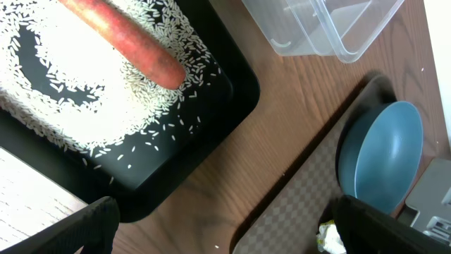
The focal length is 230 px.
Relative to the gripper in the camera image, which side does the carrot leave unoccupied, right or left?
right

With pixel columns counted from the left edge, is the carrot's column minus the centre column negative or positive?
negative

